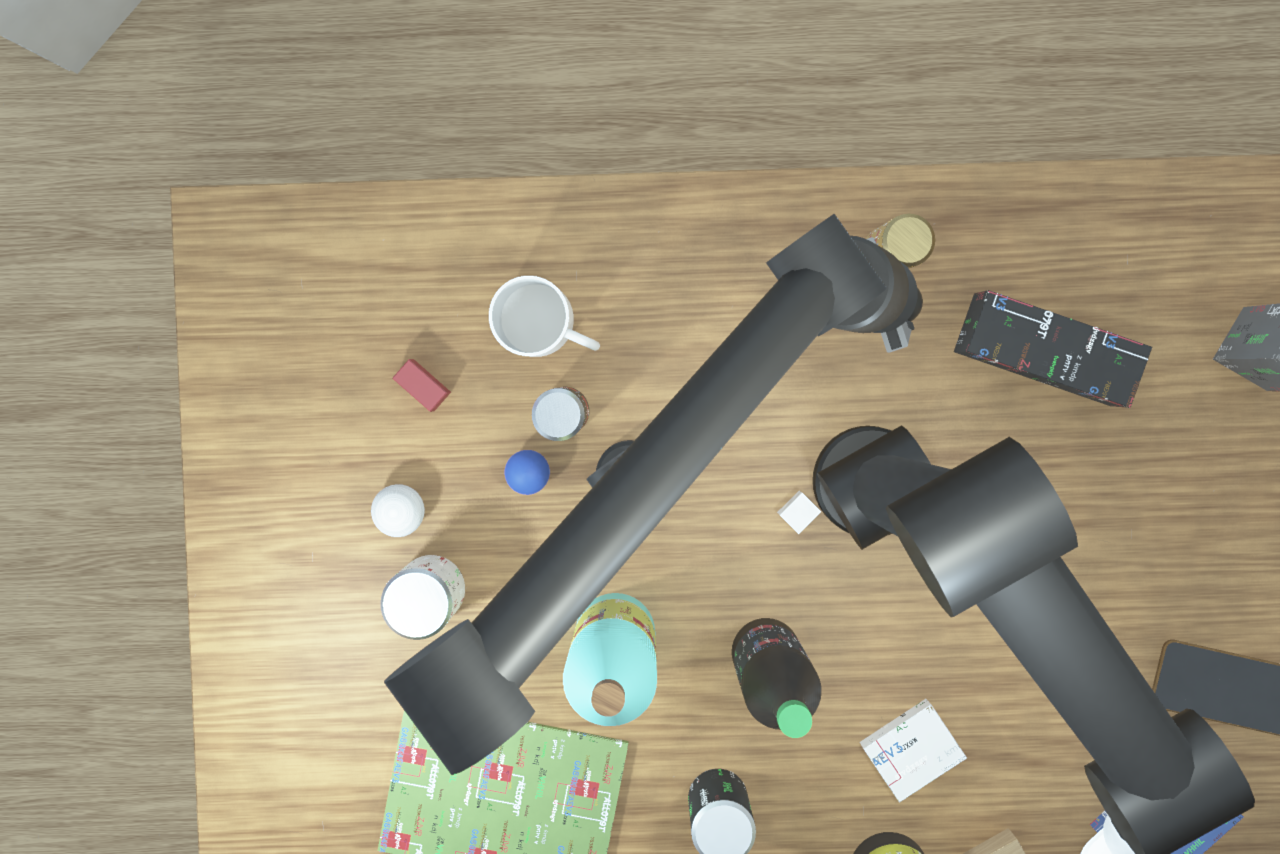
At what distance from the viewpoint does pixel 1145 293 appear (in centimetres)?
151.7

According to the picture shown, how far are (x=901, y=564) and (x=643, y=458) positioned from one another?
0.788 metres

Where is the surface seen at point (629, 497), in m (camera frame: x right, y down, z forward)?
(-0.006, 0.040, 0.792)

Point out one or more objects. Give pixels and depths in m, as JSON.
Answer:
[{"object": "mug", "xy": [533, 318], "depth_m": 1.516}, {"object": "block", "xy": [798, 512], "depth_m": 1.498}]

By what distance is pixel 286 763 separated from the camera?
60.72 inches

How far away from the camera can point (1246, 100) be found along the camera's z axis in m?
2.259

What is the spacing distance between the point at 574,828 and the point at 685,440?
2.768 ft

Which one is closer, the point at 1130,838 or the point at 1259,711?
the point at 1130,838

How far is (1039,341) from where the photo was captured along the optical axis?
145.4cm

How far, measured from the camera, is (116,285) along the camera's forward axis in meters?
2.279

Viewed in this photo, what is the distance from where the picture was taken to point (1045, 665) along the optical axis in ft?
3.366

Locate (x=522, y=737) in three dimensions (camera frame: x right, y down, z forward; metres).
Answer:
(-0.129, 0.342, 1.530)

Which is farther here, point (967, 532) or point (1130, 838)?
point (1130, 838)

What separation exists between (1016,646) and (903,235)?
0.503 metres

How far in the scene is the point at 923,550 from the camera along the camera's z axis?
3.097 ft

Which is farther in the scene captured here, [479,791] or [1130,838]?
[479,791]

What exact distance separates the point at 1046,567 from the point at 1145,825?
286 mm

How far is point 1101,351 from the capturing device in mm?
1454
